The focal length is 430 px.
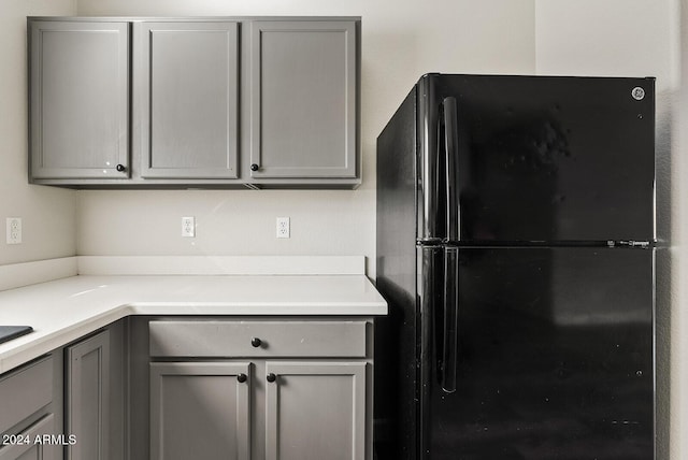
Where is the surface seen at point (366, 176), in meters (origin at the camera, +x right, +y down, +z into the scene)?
(0.12, -0.29, 2.33)

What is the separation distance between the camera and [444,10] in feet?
7.65

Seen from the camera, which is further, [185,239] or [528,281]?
[185,239]

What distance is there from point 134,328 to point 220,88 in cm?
109

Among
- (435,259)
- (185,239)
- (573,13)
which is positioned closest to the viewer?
(435,259)

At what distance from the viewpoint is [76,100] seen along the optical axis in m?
1.95

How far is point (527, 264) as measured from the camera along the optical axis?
125cm

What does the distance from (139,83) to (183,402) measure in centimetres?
140

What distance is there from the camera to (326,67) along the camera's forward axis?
1.95 metres

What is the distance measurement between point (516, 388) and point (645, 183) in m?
0.71

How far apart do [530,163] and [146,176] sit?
1603 mm

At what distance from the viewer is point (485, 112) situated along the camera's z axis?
1246mm

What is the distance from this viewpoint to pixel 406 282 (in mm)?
1452

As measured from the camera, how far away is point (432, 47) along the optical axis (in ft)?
7.64

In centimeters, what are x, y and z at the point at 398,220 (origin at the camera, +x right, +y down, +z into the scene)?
(20, -3, 162)

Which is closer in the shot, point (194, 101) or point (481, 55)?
point (194, 101)

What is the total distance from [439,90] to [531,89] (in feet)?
0.89

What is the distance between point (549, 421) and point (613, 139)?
2.79 ft

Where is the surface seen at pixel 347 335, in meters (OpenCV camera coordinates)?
(0.01, 0.39, 1.58)

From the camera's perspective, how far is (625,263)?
1265 mm

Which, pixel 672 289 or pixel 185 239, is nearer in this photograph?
pixel 672 289

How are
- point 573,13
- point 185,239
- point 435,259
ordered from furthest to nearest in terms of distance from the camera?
point 185,239 → point 573,13 → point 435,259

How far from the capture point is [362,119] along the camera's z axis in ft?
7.61
